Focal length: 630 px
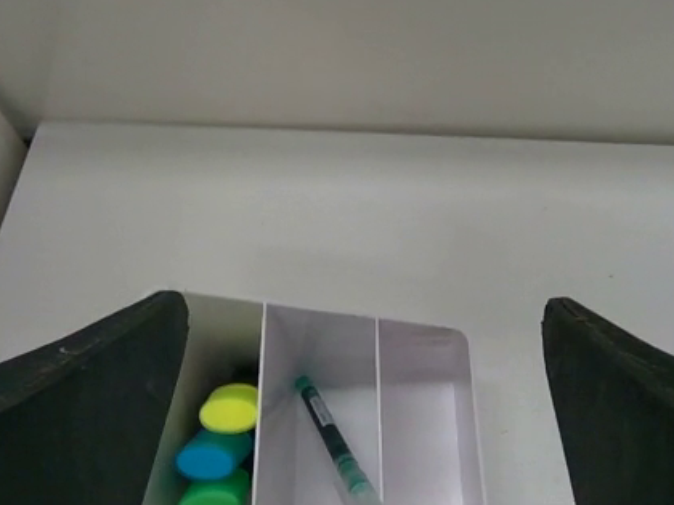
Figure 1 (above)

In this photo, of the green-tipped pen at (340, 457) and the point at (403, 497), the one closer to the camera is the green-tipped pen at (340, 457).
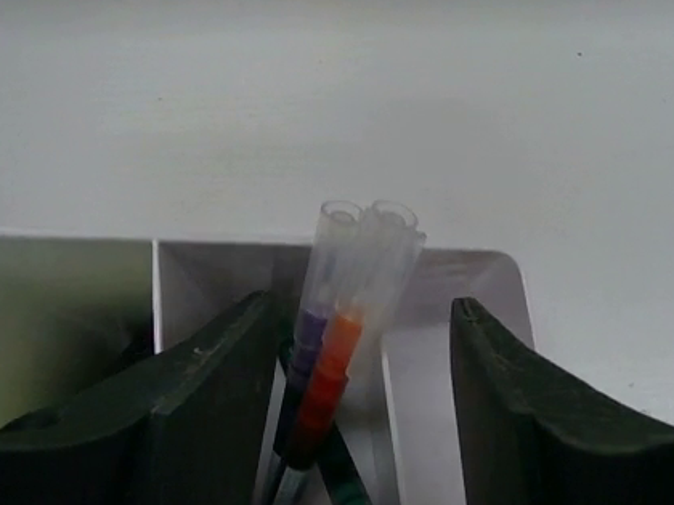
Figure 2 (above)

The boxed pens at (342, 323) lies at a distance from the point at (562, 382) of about 82mm.
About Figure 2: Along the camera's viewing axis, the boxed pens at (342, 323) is 166mm out.
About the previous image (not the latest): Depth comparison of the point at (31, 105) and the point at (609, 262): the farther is the point at (31, 105).
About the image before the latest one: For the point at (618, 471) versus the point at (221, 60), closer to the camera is the point at (618, 471).
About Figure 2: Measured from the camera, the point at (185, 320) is 156mm away.
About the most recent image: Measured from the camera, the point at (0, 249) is 137mm away.
